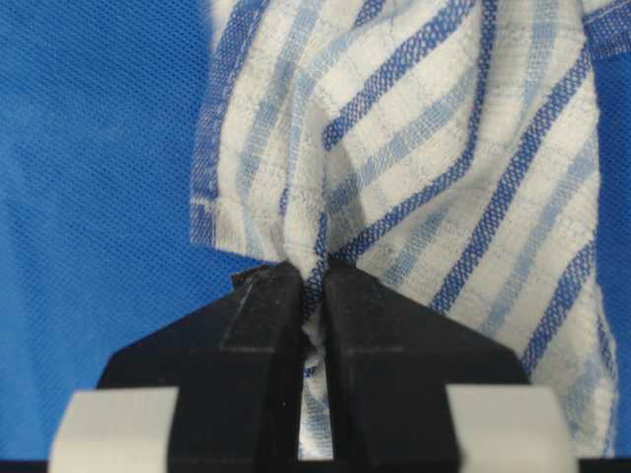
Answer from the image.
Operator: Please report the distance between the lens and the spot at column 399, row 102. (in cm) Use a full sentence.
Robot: Seen from the camera, the spot at column 399, row 102 lies at a depth of 14.2 centimetres.
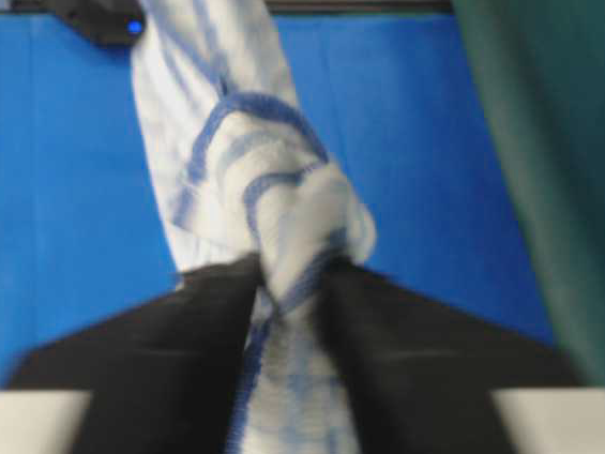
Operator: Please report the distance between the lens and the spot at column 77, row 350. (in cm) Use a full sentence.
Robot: Seen from the camera, the spot at column 77, row 350 lies at a depth of 8.6 centimetres.
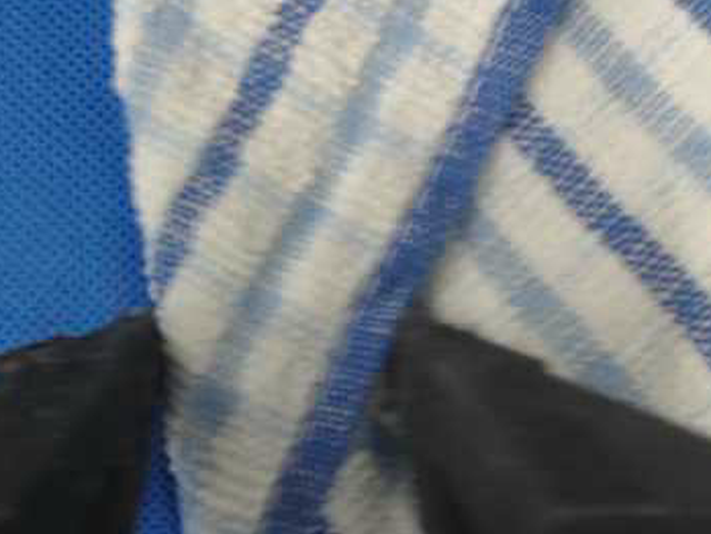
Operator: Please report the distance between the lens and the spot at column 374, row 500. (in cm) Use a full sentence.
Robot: Seen from the camera, the spot at column 374, row 500 lies at a depth of 16.2 centimetres.
